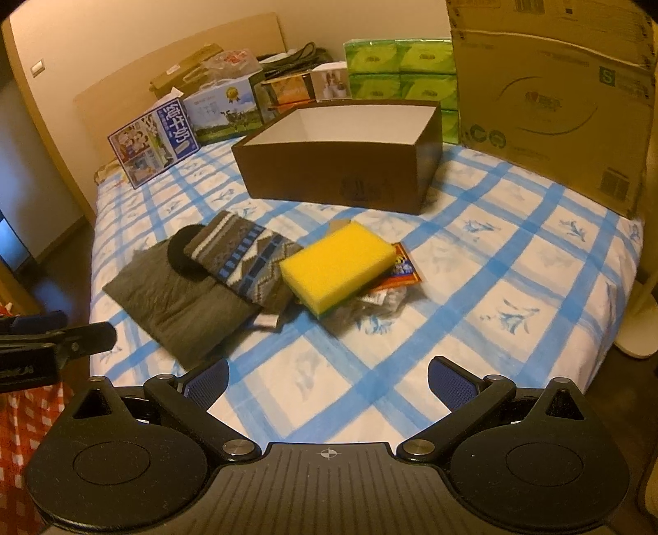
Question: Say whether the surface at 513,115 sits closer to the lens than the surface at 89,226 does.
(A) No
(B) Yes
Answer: B

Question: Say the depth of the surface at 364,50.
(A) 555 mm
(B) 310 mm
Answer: A

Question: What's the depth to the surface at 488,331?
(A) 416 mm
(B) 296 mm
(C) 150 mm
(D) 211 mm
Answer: B

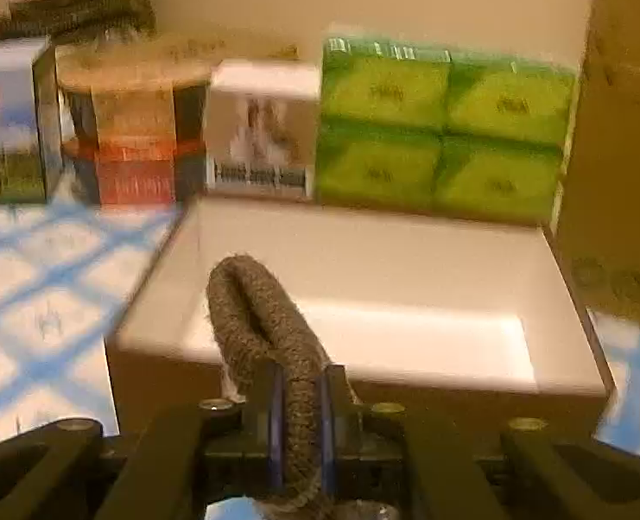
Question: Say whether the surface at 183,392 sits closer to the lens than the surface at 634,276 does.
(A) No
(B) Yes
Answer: B

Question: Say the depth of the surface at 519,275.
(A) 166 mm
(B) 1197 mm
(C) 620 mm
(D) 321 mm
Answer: C

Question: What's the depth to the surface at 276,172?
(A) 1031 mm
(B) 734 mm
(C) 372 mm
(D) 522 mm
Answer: B

